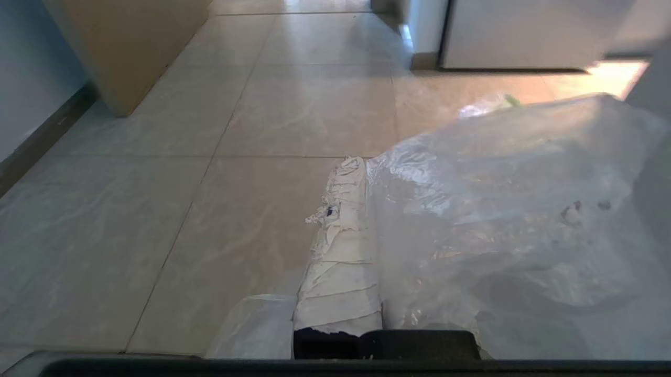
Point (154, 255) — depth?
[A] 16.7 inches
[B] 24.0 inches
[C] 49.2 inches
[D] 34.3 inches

D

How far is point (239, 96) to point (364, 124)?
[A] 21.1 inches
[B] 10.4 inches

A

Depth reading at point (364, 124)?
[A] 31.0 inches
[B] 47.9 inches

B

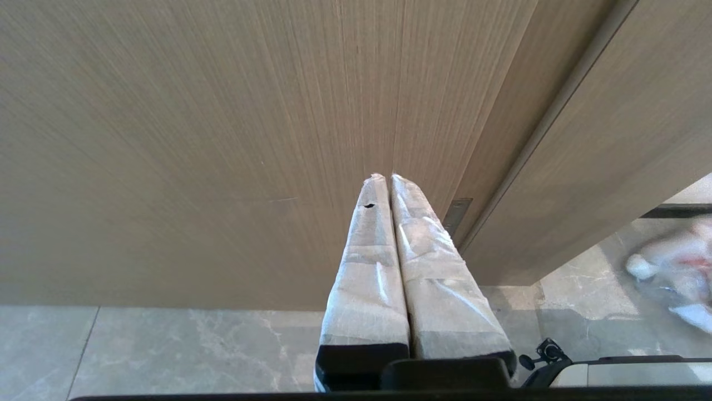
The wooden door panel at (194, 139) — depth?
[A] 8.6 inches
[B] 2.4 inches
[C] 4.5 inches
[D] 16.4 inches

A

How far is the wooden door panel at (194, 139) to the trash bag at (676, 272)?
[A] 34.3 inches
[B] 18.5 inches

A

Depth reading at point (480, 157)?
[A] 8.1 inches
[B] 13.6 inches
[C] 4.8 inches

B

